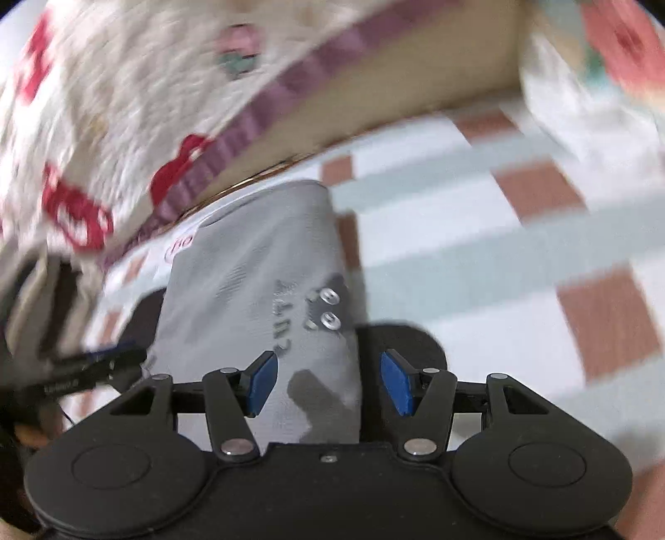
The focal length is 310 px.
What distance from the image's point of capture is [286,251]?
0.779 ft

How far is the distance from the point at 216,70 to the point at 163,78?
83 millimetres

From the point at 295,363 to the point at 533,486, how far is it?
162 mm

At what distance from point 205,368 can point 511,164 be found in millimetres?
334

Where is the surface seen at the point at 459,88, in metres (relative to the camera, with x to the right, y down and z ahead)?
(0.175, -0.268, 0.326)

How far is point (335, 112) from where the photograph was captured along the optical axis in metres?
0.373

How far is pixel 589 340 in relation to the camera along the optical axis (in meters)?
0.139

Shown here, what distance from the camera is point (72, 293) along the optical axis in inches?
19.24

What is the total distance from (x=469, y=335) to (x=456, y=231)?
91 mm

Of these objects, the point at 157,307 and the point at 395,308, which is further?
the point at 157,307

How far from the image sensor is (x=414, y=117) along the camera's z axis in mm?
369

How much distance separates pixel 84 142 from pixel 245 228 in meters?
0.434

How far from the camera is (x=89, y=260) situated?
61.4 cm

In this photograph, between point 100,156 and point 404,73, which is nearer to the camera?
point 404,73

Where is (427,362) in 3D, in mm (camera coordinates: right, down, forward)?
(61, 46, 181)

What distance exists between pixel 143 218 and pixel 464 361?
60.2 cm

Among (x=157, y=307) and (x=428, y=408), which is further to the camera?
(x=157, y=307)

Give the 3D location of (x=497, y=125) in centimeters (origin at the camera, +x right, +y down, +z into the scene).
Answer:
(19.8, -19.1, 28.8)

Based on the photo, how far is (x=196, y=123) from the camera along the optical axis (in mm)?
381

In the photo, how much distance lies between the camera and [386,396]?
0.587 feet

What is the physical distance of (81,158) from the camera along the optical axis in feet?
1.340

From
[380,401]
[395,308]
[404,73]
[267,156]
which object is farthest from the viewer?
[267,156]

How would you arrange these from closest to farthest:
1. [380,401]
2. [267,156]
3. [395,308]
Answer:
[380,401] < [395,308] < [267,156]
